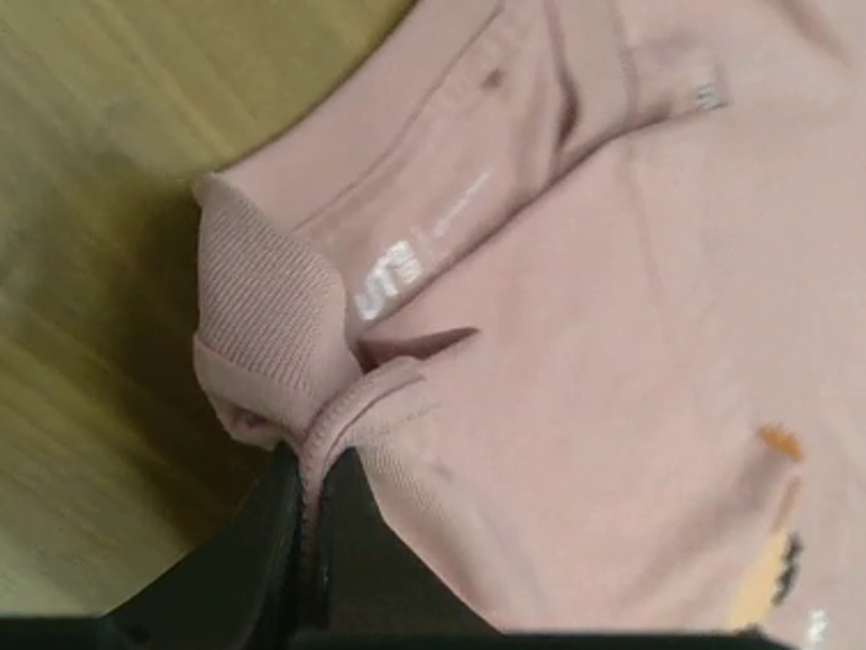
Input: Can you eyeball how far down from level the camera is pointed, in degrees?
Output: 46
